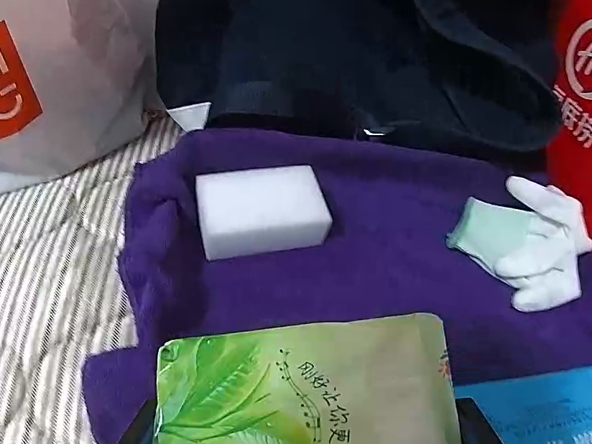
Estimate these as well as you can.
Making a collage where they overlap and the real depth order is kept, which of the green tissue pack or the white sponge block at <263, 213> goes in front?
=> the green tissue pack
Would it be correct to say the white sponge block at <263, 213> sits farther from the lens than the green tissue pack?
=> yes
